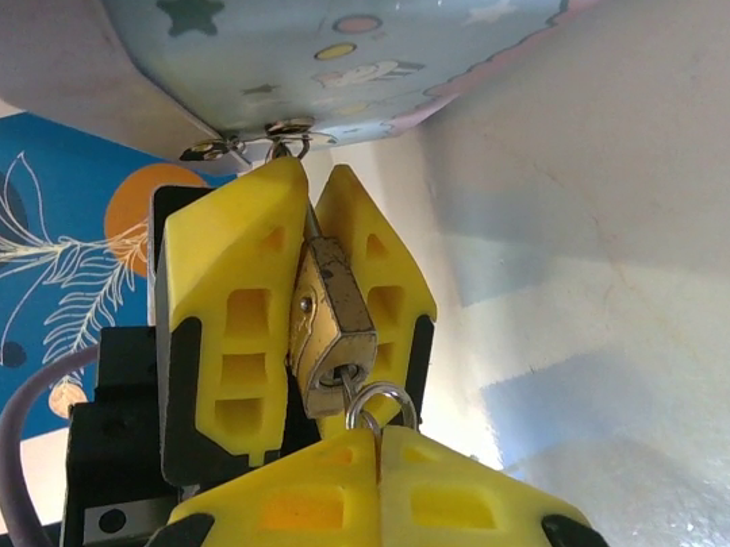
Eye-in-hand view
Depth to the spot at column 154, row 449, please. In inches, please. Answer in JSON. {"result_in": 5.5}
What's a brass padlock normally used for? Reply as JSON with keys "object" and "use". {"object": "brass padlock", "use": "locking something shut"}
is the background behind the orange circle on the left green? No, it's blue.
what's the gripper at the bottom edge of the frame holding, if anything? It's holding a silver metal ring between its fingertips.
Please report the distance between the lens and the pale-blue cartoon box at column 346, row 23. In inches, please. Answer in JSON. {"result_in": 2.7}
